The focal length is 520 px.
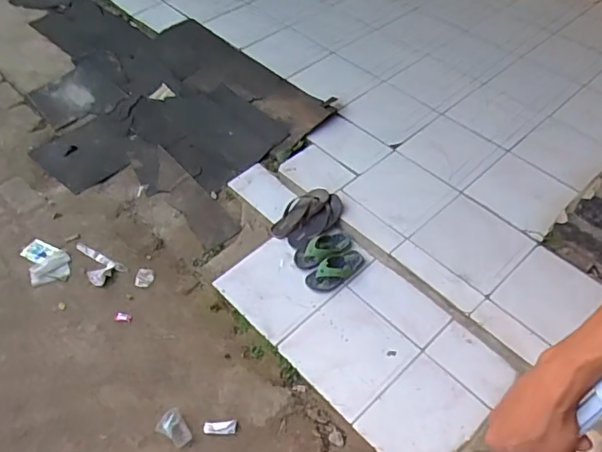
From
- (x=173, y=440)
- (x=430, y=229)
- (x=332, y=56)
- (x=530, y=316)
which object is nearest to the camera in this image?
(x=173, y=440)

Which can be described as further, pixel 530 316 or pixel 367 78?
pixel 367 78

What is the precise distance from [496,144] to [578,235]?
470mm

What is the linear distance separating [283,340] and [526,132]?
1.212 m

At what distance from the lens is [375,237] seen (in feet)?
5.455

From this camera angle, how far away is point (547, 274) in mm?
1573

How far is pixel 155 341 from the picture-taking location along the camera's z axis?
1.484 metres

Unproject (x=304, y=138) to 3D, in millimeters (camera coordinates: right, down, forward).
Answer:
(13, -322, 1920)

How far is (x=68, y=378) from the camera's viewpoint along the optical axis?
1.408 m

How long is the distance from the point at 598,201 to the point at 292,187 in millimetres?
940

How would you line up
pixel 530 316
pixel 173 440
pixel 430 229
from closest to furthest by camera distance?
1. pixel 173 440
2. pixel 530 316
3. pixel 430 229

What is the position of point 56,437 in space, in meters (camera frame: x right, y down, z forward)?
(-0.606, 0.524, 1.308)

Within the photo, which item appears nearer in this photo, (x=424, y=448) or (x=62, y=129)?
(x=424, y=448)

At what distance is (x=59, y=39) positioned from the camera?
241.8cm

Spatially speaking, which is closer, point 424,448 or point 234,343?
point 424,448

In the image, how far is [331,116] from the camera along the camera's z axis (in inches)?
78.84

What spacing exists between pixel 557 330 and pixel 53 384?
137.4 cm

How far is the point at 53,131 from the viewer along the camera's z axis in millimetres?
2060

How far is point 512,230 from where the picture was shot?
1690mm

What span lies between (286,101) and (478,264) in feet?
3.128

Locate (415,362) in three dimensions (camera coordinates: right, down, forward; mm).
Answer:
(315, 378, 1456)

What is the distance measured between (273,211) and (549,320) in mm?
899

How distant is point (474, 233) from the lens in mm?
1682
